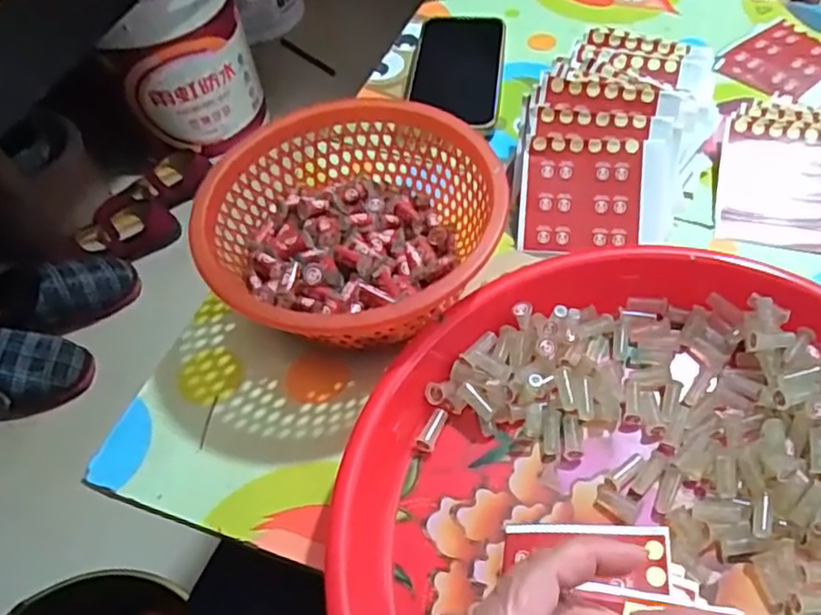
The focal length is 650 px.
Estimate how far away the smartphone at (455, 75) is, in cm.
53.5
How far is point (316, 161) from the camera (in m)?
0.367
